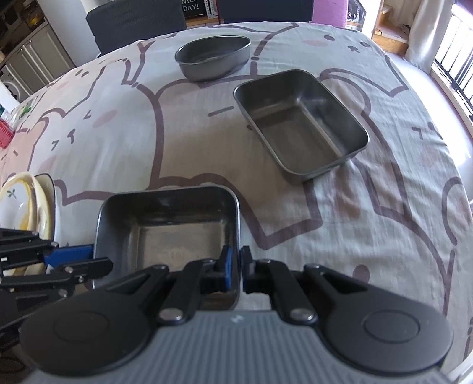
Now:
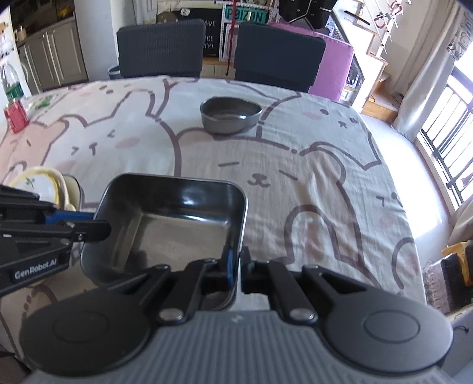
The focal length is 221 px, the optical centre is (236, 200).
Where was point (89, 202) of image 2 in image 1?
[72, 196]
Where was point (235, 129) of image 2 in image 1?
[222, 70]
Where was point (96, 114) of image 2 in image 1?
[73, 101]
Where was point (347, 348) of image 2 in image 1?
on the gripper
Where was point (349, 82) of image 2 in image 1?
[351, 17]
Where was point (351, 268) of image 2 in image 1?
[396, 224]
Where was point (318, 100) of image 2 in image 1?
[319, 27]
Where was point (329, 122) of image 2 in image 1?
[337, 47]
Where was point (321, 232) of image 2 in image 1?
[353, 179]
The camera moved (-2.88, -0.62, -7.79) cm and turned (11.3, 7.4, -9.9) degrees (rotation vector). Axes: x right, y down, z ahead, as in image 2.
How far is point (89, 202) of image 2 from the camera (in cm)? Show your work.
Same point in image 1: (72, 196)
Lens distortion: too large to triangulate
Depth by eye: about 29.6 cm
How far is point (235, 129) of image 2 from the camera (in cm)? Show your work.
Same point in image 1: (222, 70)
Lens distortion: too large to triangulate
Depth by eye: about 39.1 cm
